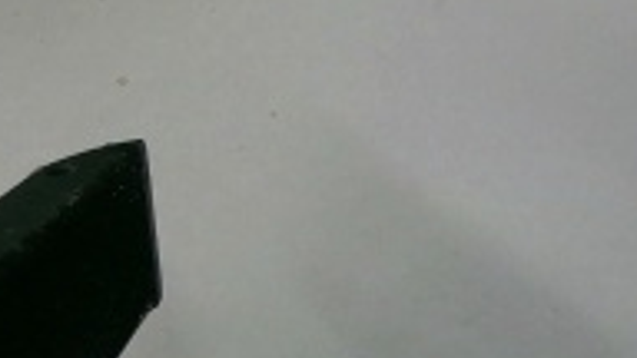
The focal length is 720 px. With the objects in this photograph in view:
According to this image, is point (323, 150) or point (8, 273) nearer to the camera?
point (8, 273)

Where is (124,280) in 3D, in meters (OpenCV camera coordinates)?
(-0.021, 0.011, 0.086)

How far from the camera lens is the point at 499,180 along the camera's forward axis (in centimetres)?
12.6

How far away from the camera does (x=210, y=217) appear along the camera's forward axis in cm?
14.0

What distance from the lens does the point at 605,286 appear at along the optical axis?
112mm

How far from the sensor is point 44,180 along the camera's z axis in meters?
0.083

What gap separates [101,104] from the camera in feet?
0.532

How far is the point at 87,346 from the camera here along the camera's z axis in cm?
8.0

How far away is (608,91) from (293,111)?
0.202 feet

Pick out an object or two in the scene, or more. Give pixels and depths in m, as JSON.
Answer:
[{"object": "white worktop", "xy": [535, 31], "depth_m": 0.137}]

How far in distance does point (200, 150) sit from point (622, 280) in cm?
8.3

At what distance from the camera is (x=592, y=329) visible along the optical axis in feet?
0.359

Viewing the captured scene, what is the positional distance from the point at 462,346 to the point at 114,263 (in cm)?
5.7

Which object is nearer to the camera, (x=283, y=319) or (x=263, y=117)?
(x=283, y=319)

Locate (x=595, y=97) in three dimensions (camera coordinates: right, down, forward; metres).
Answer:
(0.051, -0.015, 0.127)

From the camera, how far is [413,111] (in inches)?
5.41

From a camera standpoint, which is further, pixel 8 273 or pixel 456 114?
pixel 456 114

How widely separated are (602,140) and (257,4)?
8.2 cm
